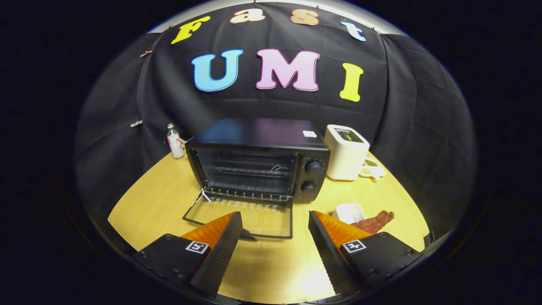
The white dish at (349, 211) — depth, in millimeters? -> 285
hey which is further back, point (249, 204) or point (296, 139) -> point (249, 204)
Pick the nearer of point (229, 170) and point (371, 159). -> point (229, 170)
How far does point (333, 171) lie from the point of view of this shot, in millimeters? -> 431
